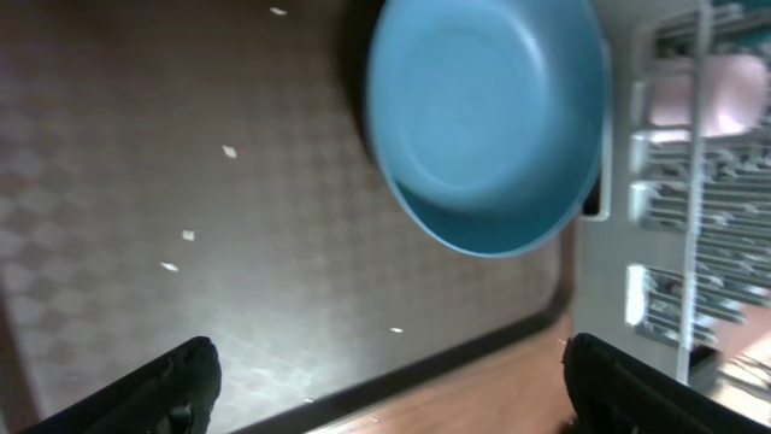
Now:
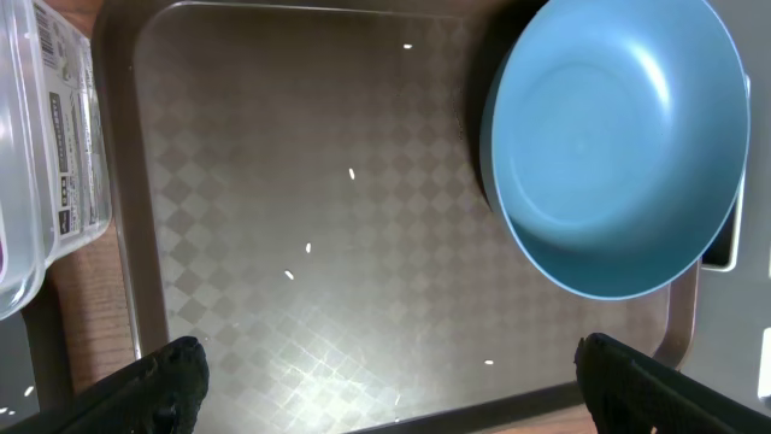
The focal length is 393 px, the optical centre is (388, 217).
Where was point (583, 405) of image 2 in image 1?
[490, 357]
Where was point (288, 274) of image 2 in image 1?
[169, 266]
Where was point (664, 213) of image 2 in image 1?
[545, 171]
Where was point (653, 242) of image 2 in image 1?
[537, 199]
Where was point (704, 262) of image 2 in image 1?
[583, 213]
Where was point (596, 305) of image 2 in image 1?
[493, 263]
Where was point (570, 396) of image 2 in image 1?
[479, 350]
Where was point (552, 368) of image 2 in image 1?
[458, 327]
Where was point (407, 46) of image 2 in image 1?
[278, 11]
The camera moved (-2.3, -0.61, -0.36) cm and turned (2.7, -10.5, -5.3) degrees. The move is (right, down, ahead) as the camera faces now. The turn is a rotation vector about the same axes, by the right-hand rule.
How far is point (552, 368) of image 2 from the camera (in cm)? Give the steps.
In image 1: (458, 327)
Lens distortion: small
Without the rotation = (458, 327) rotated by (-2.7, 10.5, 5.3) degrees = (525, 363)
Disparity in x = 525 - 552 = -27 px
Pixels from centre = 525 - 388 = 137 px
Depth = (focal length * move right - pixels from centre * move ahead) / disparity = (393 * (-2.3) - 137 * (-0.36)) / (-27) = (-903.9 - (-49.32)) / (-27) = -854.58 / (-27) = 31.7 cm
